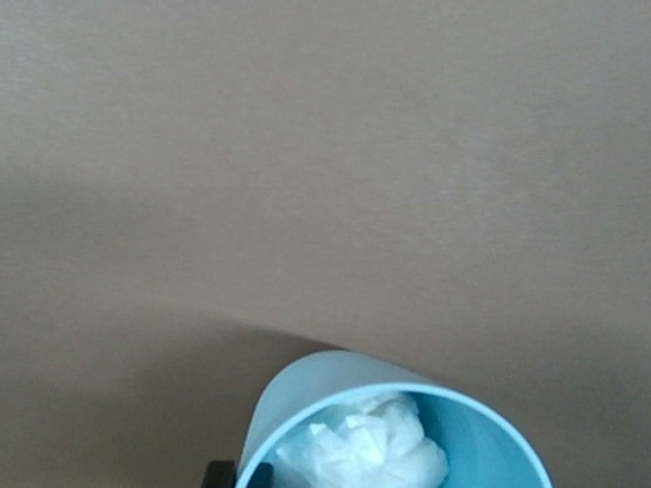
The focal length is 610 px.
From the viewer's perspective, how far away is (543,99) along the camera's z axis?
204 millimetres

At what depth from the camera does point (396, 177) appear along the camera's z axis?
0.20 m

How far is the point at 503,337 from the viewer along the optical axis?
0.21 m

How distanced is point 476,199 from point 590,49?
5.9 centimetres

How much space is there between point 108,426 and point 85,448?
0.45 inches

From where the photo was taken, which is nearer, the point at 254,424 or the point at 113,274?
the point at 254,424

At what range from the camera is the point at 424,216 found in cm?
20.3

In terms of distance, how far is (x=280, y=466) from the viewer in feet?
0.53

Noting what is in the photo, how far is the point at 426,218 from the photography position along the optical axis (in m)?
0.20

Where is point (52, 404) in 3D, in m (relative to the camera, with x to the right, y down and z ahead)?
(-0.092, 0.054, 0.194)

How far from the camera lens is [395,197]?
201 millimetres

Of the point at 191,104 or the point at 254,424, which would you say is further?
the point at 191,104

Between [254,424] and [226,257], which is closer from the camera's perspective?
[254,424]

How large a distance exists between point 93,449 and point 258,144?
117 mm

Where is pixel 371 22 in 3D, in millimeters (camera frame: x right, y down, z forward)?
(14, -69, 196)

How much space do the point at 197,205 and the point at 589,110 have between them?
0.13 meters

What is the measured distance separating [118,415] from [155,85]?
0.357 ft

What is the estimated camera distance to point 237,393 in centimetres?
20.0

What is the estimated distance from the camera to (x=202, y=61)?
19.1 cm

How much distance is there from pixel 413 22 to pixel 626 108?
7.5cm

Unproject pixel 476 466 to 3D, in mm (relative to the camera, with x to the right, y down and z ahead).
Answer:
(42, 63, 170)
